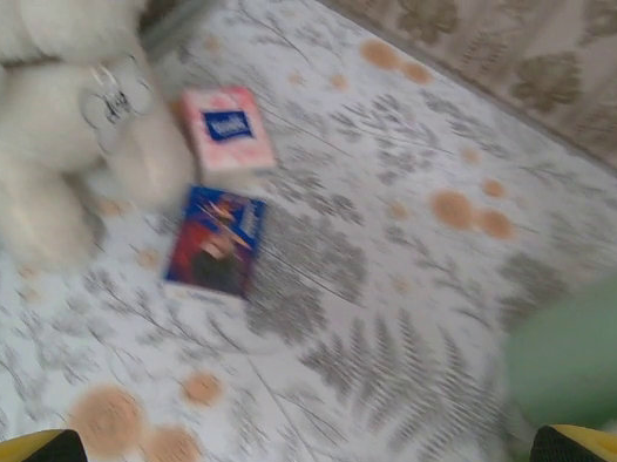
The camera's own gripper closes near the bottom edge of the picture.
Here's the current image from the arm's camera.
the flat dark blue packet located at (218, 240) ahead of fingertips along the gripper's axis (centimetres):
20.0
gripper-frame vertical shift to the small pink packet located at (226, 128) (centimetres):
up by 2.8
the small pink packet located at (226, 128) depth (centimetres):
32.7
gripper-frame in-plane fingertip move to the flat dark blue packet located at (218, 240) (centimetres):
left by 5.3, down by 3.0
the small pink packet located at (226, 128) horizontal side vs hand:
left
